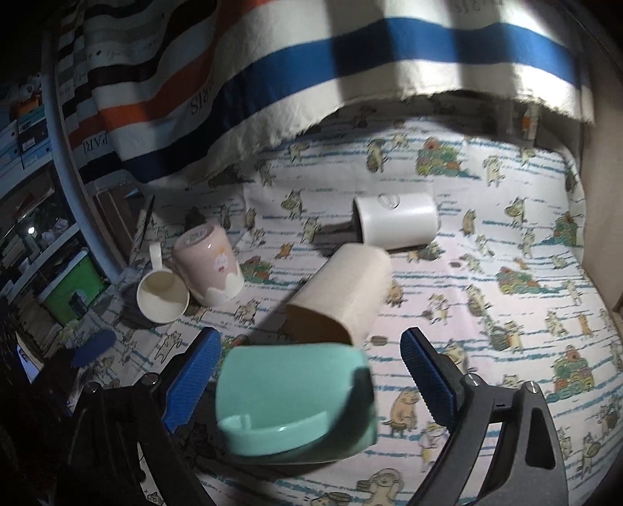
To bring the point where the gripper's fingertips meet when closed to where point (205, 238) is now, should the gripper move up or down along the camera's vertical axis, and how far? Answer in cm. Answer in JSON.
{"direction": "up", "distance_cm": 6.7}

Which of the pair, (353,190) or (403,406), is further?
(353,190)

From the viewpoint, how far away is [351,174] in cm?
36.4

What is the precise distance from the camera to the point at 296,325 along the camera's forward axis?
8.28 inches

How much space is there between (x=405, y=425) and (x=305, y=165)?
15.02 inches

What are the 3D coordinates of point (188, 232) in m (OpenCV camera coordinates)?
(-0.176, -0.042, 0.306)

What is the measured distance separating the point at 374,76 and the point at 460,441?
0.344 meters

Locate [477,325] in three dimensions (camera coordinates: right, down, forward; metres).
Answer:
(0.177, 0.067, 0.204)

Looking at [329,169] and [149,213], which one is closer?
[329,169]

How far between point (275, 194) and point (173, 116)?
0.902ft

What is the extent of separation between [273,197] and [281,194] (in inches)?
0.63

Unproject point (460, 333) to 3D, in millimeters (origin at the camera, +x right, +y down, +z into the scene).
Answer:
(153, 72, 203)

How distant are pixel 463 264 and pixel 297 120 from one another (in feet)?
0.939

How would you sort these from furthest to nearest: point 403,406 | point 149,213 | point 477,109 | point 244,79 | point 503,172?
1. point 149,213
2. point 477,109
3. point 503,172
4. point 244,79
5. point 403,406

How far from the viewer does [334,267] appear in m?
0.225

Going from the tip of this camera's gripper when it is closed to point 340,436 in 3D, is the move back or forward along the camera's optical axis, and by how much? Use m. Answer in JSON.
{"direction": "back", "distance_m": 0.048}

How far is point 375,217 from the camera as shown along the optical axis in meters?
0.289

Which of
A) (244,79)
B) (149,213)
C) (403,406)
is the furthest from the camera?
(149,213)

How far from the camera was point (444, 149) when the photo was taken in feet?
0.962

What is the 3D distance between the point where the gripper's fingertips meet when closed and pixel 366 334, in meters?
0.090

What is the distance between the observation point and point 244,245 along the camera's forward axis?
43.0 centimetres

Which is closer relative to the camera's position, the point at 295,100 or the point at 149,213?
the point at 295,100

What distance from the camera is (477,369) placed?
0.547 feet

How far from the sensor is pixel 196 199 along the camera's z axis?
0.470 metres

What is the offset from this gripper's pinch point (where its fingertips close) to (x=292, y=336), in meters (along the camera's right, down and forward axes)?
(-0.022, 0.043, 0.121)

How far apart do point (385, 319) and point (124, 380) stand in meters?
0.346

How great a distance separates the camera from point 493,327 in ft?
0.646
